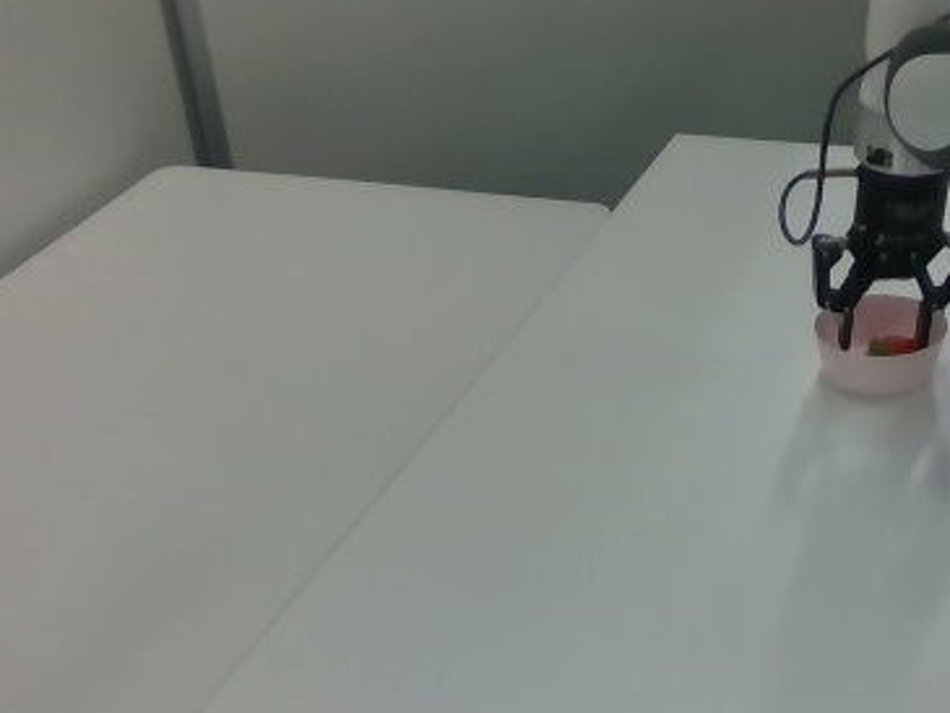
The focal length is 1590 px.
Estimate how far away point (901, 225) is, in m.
1.301
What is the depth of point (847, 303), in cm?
137.1
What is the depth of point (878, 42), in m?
1.225
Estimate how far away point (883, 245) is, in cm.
134.0
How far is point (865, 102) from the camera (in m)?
1.265
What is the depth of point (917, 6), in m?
1.189
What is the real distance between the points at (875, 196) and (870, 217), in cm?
2.0
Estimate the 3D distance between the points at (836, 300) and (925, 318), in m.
0.081
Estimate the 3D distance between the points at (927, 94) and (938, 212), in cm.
20.2
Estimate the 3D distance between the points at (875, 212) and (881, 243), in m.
0.040
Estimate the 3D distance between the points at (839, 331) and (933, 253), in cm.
10.5
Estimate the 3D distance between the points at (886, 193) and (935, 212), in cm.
4.5
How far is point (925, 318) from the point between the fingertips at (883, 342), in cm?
4.4
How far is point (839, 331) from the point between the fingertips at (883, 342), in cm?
4.6
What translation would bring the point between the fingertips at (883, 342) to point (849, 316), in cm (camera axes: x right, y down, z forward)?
-3.5, -1.8, -3.1
